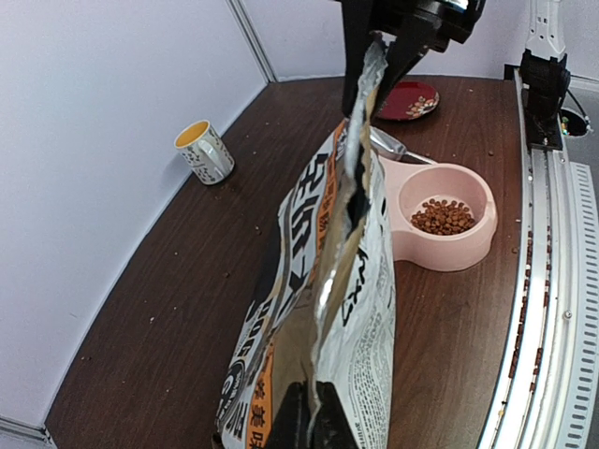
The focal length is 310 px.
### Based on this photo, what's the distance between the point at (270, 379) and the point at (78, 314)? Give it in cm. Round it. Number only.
66

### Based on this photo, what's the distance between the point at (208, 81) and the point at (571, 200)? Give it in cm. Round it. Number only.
85

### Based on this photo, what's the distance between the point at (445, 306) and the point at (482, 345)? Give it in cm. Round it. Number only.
7

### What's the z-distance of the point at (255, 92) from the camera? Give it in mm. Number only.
911

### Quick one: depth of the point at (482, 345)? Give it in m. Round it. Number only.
0.31

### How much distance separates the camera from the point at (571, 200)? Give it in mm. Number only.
361

